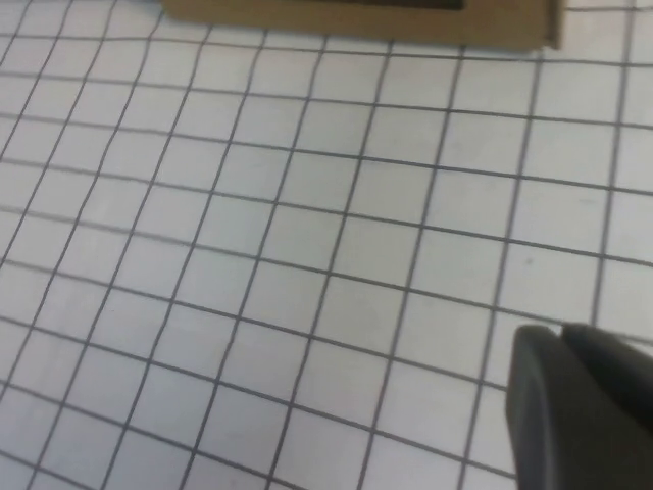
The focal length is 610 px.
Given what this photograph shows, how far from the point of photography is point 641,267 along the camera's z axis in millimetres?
322

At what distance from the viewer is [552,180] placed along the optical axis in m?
0.354

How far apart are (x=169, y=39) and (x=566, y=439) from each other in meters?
0.483

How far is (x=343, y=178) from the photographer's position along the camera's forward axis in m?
0.396

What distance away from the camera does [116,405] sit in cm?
38.6

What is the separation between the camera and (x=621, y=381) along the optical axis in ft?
0.299

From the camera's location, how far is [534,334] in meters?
0.109

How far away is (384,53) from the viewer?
1.385 feet

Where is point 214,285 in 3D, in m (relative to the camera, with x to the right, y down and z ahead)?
(-0.067, 0.022, 0.396)

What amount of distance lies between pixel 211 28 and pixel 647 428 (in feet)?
1.529

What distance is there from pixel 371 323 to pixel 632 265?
0.140 meters

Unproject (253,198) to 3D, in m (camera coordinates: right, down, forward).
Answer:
(-0.043, -0.036, 0.412)

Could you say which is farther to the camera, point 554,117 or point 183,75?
point 183,75

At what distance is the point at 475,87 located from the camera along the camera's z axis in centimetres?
39.1

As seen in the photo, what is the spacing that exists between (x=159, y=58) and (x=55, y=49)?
111mm

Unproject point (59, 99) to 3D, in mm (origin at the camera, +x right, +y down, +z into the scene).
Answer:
(-210, -124, 506)

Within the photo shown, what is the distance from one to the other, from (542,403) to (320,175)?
319 millimetres

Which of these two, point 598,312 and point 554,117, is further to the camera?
point 554,117

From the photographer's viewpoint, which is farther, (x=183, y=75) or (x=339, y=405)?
(x=183, y=75)

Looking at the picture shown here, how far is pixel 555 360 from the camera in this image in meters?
0.096

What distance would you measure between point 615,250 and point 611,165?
0.051m

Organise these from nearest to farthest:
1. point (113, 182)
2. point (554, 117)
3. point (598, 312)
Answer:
point (598, 312), point (554, 117), point (113, 182)

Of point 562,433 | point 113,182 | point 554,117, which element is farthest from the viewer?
point 113,182
